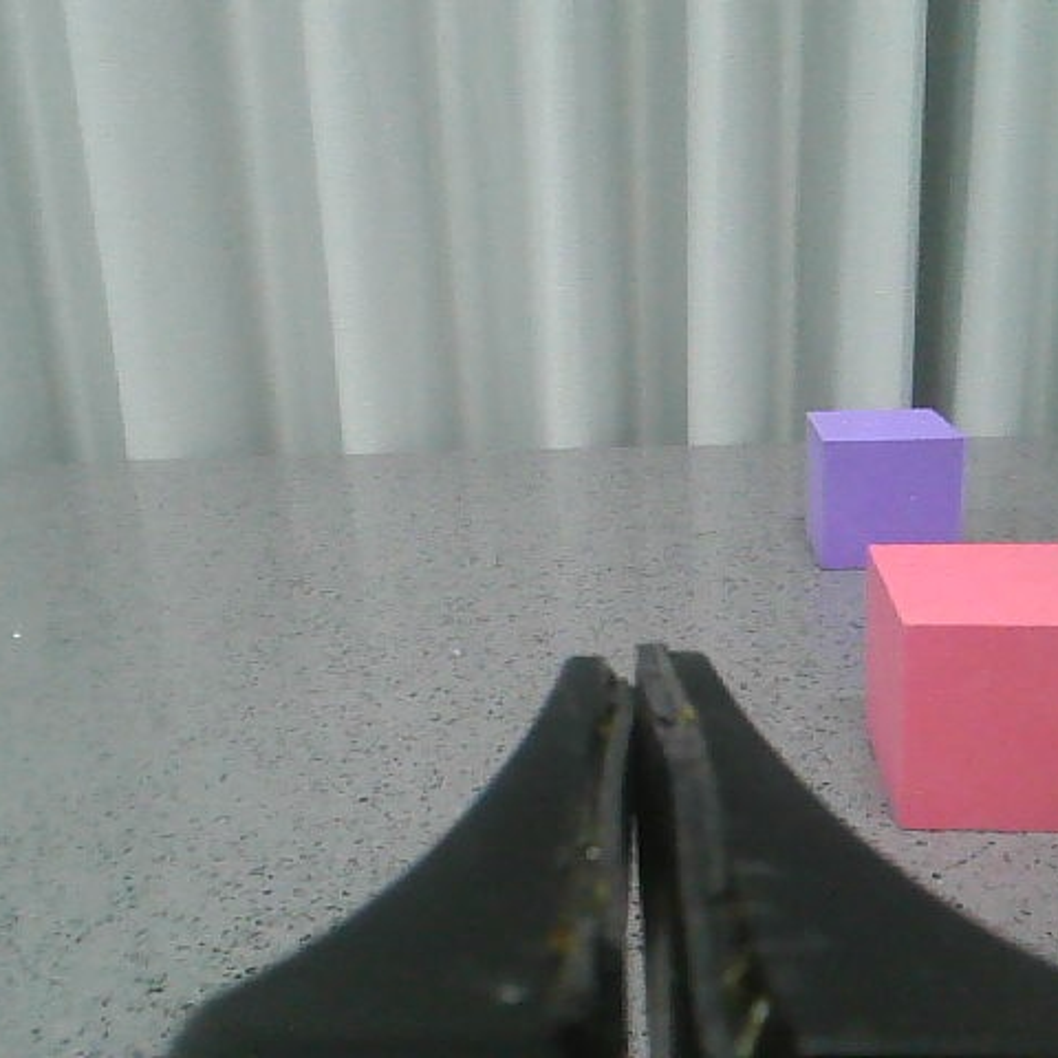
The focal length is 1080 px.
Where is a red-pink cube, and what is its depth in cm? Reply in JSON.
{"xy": [1003, 651], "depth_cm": 27.7}
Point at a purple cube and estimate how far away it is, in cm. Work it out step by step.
Position in the image: (884, 468)
Edge pixels: (810, 488), (962, 488)
Apparent span = 962 - 810 = 152 px
Real span: about 6.6 cm
Depth = focal length * real span / apparent span = 1080 * 6.6 / 152 = 46.9 cm
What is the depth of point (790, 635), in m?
0.416
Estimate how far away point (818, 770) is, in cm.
32.4
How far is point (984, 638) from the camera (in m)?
0.276
